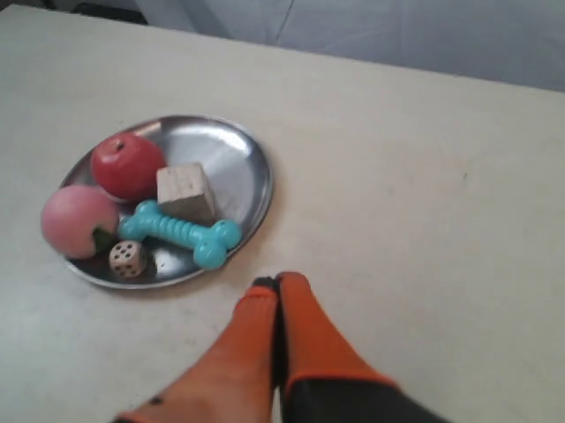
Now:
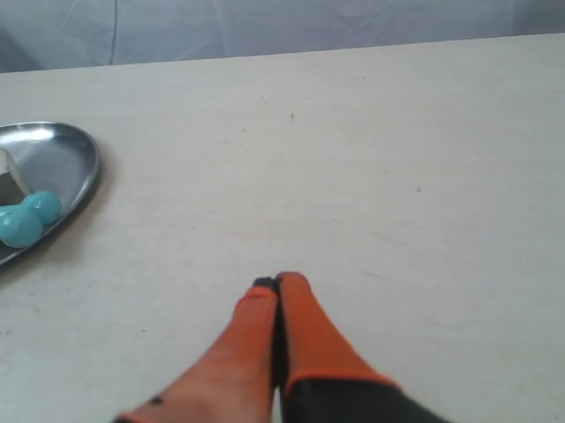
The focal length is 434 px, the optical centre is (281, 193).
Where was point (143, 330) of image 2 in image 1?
hidden
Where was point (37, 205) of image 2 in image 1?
[223, 234]
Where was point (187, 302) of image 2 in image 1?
hidden
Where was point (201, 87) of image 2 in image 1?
[372, 104]
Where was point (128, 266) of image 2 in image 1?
hidden
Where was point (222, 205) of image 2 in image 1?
[376, 270]
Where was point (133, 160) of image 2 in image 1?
[299, 186]
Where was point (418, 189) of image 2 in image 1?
out of view
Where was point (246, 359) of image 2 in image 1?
on the gripper
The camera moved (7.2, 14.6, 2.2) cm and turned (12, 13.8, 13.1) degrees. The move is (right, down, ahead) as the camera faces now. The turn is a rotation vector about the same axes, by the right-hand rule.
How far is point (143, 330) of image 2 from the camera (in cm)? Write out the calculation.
Match in image 1: hidden, so can't triangulate
Estimated depth ≈ 31.4 cm
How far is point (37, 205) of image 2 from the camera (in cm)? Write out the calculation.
Match in image 1: (223, 234)
Lens distortion: small
With the camera's turn undone = (223, 234) rotated by (-12, -13.8, -13.1) degrees = (129, 361)
Parallax in y = 361 - 205 = 156 px
Pixels from centre = 361 - 193 = 168 px
Depth = (focal length · move down - pixels from centre · move ahead) / parallax = (434 · 14.6 - 168 · 2.2) / 156 = (6336.4 - 369.6) / 156 = 5966.8 / 156 = 38.2 cm
